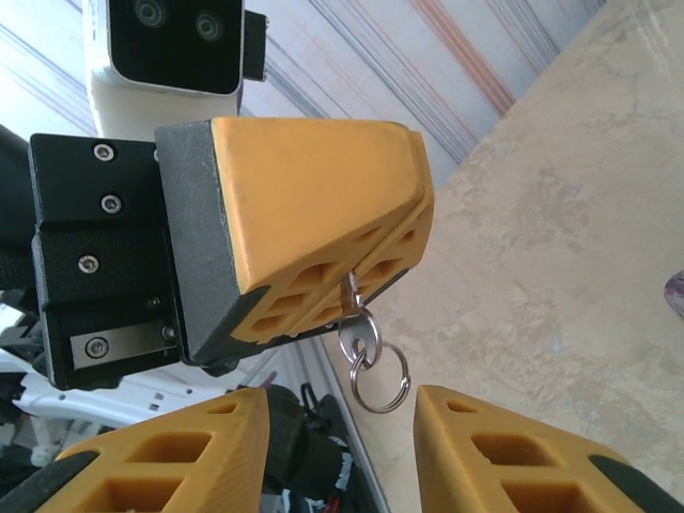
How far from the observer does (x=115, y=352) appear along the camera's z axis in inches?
4.63

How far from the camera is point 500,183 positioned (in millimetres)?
544

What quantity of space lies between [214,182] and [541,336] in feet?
1.209

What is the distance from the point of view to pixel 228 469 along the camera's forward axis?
65mm

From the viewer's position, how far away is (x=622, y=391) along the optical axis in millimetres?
302

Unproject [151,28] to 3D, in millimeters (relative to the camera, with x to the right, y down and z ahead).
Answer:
(-57, -68, 125)

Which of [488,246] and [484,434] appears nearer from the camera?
[484,434]

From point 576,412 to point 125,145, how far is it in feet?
1.137

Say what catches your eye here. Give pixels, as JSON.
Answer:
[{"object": "key", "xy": [358, 321]}, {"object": "wire ring", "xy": [382, 374]}]

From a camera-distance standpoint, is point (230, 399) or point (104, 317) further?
point (104, 317)

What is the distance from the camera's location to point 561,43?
26.70 inches

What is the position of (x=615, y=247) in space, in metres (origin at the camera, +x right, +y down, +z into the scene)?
(0.245, -0.006, 0.371)

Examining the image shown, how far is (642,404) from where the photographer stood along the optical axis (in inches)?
11.36

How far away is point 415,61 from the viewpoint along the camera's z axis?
2.079 feet

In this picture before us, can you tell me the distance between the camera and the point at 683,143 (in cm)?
38.1

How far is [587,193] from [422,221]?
42.2 centimetres

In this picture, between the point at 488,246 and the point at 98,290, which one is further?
the point at 488,246

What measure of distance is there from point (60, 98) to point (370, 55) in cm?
42.6
